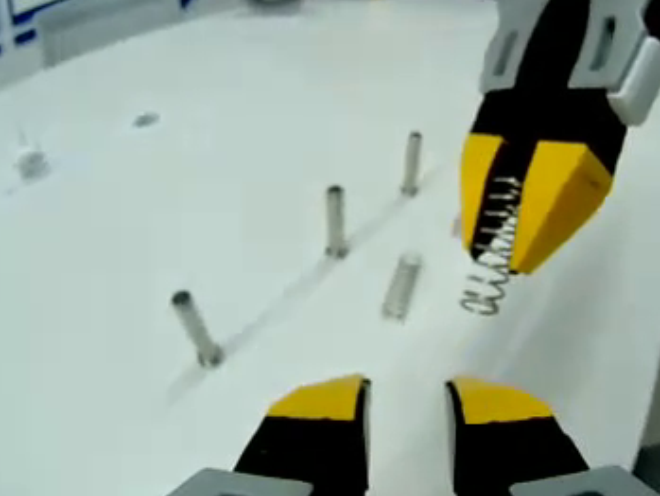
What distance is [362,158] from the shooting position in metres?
0.397

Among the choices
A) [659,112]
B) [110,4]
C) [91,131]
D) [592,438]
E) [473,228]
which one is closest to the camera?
[473,228]

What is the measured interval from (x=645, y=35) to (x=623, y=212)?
0.299 meters

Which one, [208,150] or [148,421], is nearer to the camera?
[148,421]

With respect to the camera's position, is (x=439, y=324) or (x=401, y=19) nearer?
(x=439, y=324)

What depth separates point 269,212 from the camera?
335mm

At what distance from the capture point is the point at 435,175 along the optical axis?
373mm

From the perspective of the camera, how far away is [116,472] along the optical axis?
17.7 cm

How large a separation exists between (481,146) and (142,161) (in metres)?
0.374

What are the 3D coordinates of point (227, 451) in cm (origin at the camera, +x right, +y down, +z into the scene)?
(-5.8, 11.0, 19.3)

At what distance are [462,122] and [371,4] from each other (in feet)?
2.804

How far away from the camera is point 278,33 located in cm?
78.7

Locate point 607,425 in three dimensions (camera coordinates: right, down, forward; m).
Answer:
(0.156, 0.113, 0.180)

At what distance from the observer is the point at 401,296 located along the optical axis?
10.28 inches

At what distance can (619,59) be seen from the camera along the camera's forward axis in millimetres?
94

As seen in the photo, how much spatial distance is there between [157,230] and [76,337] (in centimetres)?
11.8

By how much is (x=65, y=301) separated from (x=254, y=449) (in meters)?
0.267

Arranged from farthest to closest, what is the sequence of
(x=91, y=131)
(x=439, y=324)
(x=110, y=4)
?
(x=110, y=4), (x=91, y=131), (x=439, y=324)

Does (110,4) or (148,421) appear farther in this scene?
(110,4)

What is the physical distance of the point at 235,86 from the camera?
1.802 feet

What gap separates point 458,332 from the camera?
0.799 ft

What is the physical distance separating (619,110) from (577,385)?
178 mm

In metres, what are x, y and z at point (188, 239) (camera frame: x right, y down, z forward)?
(-0.115, -0.004, 0.313)
